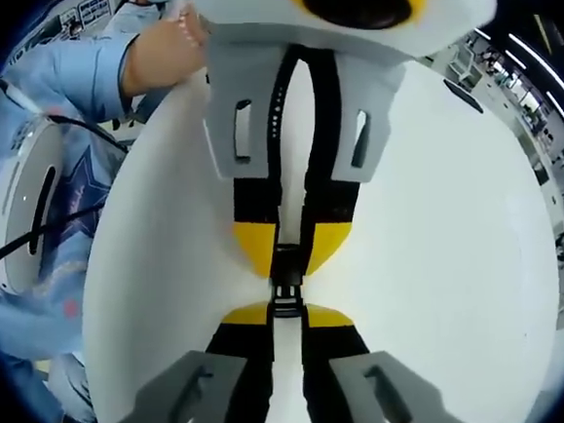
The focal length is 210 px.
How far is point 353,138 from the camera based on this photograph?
0.072 m

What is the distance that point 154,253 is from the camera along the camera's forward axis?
12.8 centimetres

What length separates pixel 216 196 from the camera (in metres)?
0.151

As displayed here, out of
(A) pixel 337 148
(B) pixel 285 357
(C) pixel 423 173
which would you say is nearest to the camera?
(A) pixel 337 148

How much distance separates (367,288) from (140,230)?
0.177 metres

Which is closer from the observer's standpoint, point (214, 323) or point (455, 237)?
point (214, 323)

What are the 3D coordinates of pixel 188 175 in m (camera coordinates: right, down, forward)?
(-0.078, -0.030, 0.157)

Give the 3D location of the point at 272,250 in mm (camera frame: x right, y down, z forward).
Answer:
(-5, 20, 101)

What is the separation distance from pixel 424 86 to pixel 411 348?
0.463m

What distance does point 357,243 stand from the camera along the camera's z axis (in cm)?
14.3

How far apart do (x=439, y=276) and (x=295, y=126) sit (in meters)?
0.195

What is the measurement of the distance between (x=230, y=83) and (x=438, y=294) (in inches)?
7.98

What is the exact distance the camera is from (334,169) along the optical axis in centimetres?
7.9

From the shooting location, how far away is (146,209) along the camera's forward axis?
142mm

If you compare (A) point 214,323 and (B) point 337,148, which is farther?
(A) point 214,323

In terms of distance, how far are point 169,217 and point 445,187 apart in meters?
0.274

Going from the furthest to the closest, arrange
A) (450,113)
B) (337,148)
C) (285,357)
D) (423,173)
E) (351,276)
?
1. (450,113)
2. (423,173)
3. (351,276)
4. (285,357)
5. (337,148)

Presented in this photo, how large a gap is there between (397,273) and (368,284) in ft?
0.092

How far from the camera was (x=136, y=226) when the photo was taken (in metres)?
0.135

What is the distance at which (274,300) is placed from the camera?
119mm

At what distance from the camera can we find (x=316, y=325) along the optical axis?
8.6cm

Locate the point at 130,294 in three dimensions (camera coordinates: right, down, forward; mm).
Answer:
(-114, 61, 113)

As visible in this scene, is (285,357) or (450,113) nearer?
(285,357)
